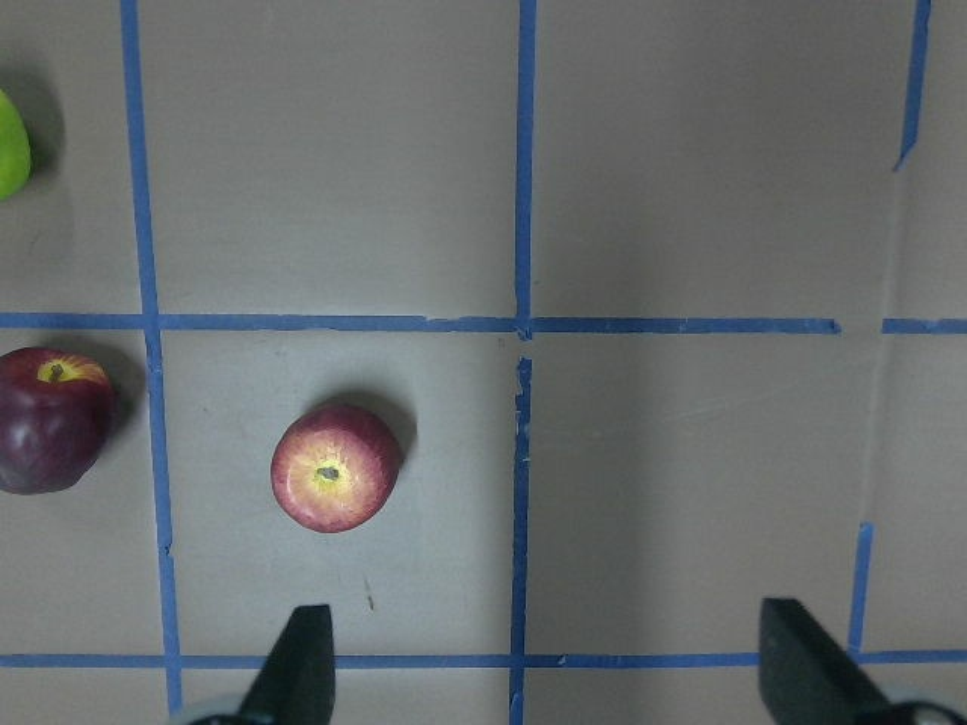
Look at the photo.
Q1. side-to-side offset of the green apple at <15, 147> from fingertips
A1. 11.2 inches to the left

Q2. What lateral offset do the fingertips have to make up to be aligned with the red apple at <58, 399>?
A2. 10.4 inches to the left

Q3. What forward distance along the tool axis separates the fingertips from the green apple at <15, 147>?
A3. 10.0 inches

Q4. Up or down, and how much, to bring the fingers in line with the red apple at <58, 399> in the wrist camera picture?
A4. 0.4 inches up

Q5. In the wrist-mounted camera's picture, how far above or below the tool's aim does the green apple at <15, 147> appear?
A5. 6.1 inches up

